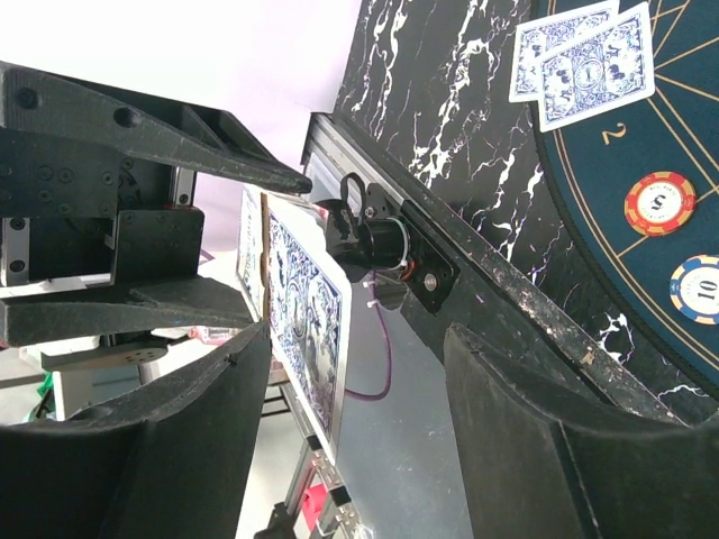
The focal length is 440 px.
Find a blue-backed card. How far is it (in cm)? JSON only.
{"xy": [598, 73], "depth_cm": 32.4}
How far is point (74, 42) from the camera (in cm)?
53.3
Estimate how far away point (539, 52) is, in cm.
36.4
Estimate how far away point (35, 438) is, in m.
0.043
